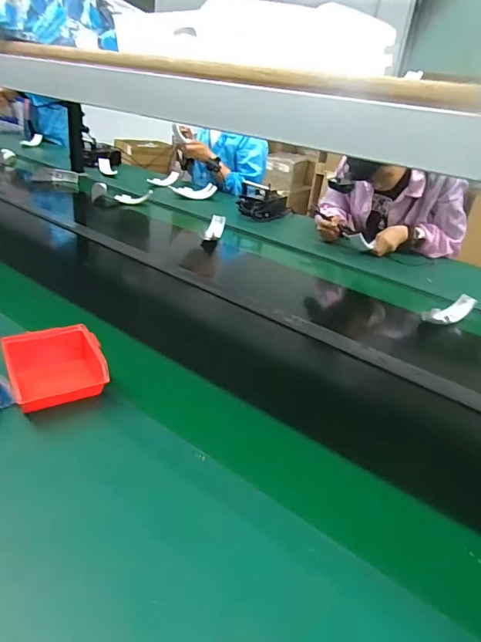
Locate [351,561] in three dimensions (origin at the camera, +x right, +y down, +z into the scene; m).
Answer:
(0.118, 0.256, 0.471)

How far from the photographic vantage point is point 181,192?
1819mm

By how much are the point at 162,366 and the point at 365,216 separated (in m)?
1.133

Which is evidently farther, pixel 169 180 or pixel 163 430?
pixel 169 180

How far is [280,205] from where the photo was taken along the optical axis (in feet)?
5.827

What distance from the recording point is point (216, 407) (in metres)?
0.712

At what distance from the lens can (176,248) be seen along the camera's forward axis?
7.544ft

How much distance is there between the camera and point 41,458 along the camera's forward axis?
53.3 centimetres

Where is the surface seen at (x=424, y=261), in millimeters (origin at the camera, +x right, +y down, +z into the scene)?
(608, -195, 1458)

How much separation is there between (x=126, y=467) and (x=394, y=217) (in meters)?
1.298

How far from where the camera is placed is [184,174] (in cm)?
212.0

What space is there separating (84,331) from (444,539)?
578 millimetres

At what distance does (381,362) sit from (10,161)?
2.141 m

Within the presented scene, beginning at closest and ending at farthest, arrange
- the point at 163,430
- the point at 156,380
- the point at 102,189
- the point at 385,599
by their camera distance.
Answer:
the point at 385,599 → the point at 163,430 → the point at 156,380 → the point at 102,189

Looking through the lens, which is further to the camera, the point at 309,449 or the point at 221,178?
the point at 221,178

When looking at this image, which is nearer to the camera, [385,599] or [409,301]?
[385,599]

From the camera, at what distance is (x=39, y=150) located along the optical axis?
2.495 m

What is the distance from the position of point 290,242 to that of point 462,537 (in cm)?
118.4

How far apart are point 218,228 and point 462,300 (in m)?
0.762

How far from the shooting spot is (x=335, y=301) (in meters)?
1.760

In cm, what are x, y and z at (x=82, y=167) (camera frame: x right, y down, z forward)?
(-74.2, -72.4, 207.5)

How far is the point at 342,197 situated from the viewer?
1.663 m

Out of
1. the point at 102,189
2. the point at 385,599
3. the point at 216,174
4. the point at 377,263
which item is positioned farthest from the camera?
the point at 216,174
